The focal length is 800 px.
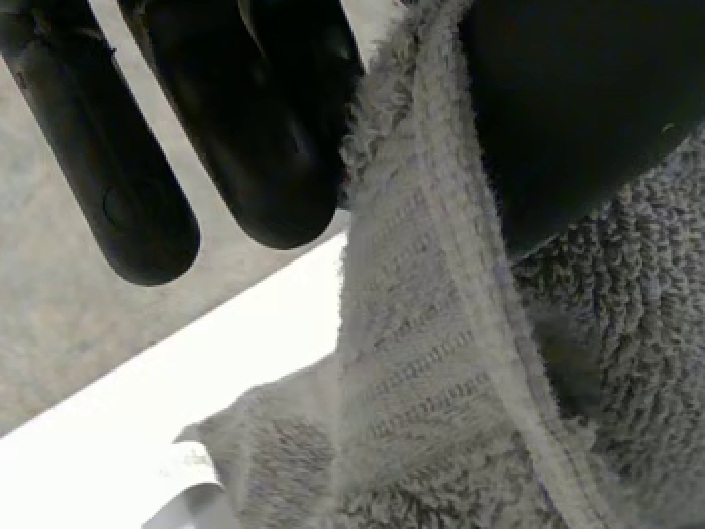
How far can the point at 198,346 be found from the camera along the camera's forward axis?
2.029 ft

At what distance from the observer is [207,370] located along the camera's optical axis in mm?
568

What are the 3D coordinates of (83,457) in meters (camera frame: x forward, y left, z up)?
(0.526, 0.176, -0.127)

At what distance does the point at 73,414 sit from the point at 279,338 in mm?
181

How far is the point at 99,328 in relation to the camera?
656 millimetres

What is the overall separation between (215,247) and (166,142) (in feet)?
0.315

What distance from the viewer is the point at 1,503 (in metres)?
0.520

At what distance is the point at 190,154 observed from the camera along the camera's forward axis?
0.659 meters

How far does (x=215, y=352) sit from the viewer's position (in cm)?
59.3

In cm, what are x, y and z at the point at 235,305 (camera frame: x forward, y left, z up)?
(66.9, 9.8, -3.5)

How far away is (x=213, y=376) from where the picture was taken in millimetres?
550

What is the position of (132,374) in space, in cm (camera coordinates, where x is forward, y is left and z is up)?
(63.2, 17.3, -8.7)

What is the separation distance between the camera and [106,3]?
2.036 ft

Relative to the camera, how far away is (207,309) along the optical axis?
680 millimetres
